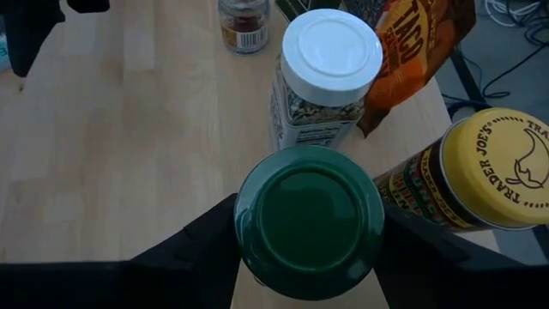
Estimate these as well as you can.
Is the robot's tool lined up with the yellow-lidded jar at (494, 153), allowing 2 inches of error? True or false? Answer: False.
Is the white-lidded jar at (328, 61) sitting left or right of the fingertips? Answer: Right.
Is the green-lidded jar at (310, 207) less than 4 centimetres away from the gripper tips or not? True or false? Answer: True.
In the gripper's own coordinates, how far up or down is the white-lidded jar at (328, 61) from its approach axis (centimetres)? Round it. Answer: 5 centimetres up.
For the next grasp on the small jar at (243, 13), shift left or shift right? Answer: Left.
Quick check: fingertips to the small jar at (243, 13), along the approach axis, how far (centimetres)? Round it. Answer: Approx. 13 centimetres.
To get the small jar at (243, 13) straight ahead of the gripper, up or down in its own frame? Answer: Up.
